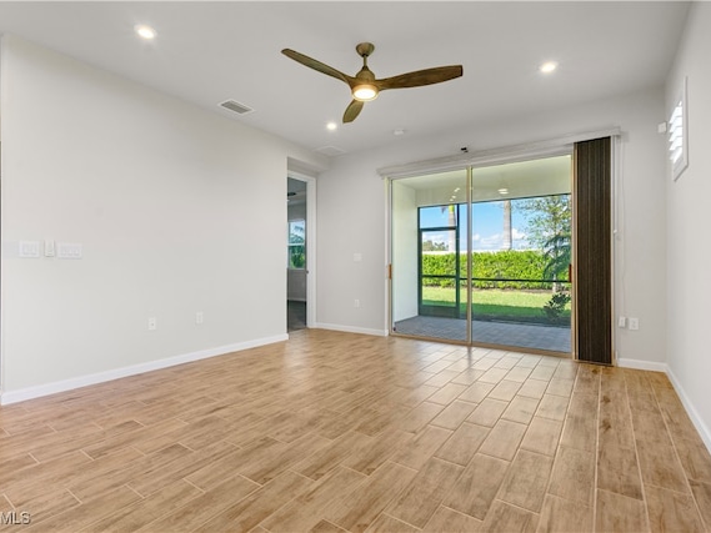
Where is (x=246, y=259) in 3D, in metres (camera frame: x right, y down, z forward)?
(-1.40, -0.10, 4.63)

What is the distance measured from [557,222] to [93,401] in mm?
4997

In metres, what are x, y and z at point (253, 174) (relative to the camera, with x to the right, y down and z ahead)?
(-1.34, -1.20, 4.70)

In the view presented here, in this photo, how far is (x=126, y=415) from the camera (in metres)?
2.51

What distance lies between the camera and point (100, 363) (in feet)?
10.6

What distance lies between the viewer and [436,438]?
2205 millimetres

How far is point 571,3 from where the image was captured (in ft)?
8.20

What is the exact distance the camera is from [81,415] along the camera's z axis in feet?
8.17

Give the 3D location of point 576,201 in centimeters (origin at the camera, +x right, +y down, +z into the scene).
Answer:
(243, -72, 410)

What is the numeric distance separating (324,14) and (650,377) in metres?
4.20

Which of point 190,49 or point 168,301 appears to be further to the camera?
point 168,301

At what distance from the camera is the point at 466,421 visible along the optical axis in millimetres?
2462

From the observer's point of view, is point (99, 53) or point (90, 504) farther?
point (99, 53)

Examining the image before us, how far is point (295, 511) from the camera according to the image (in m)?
1.53

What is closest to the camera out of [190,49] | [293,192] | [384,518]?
[384,518]

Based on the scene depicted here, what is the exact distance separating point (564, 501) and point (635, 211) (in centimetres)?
334

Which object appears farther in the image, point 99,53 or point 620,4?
point 99,53

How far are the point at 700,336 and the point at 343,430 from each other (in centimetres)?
239

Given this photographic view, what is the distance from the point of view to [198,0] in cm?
240

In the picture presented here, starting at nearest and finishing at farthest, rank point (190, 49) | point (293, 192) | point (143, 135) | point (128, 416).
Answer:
point (128, 416) < point (190, 49) < point (143, 135) < point (293, 192)

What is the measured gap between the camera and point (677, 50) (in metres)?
3.02

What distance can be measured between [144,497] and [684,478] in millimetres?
2563

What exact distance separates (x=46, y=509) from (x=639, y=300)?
484 cm
